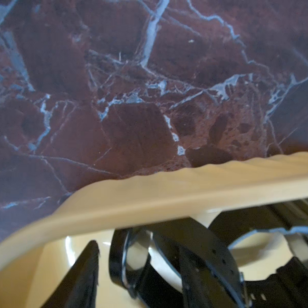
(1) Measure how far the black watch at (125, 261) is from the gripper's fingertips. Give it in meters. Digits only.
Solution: 0.014
